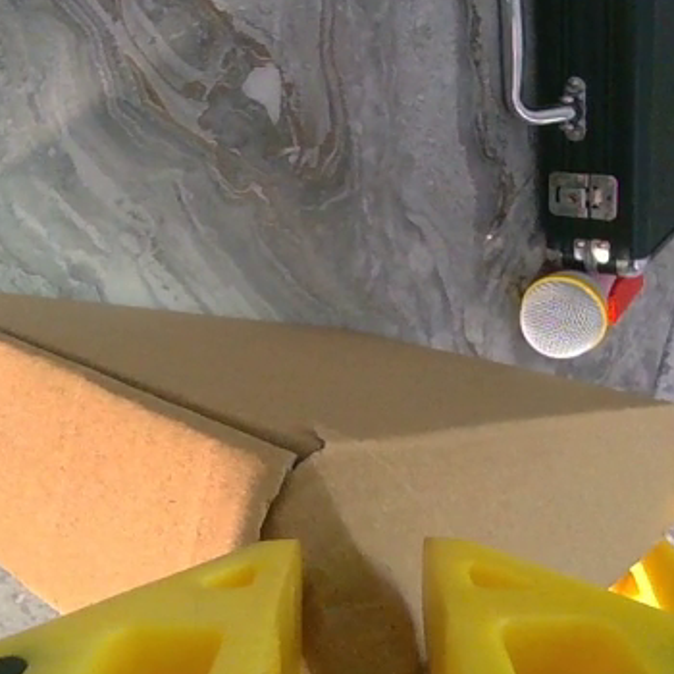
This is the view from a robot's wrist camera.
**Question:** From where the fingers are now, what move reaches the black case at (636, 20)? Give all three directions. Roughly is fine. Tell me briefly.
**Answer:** Should be 14 cm right, 3 cm up and 35 cm forward.

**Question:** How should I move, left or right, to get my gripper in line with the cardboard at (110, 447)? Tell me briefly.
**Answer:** Left, I think.

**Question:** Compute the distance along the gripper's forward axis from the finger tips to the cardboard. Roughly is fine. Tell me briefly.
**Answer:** It's 3 cm.

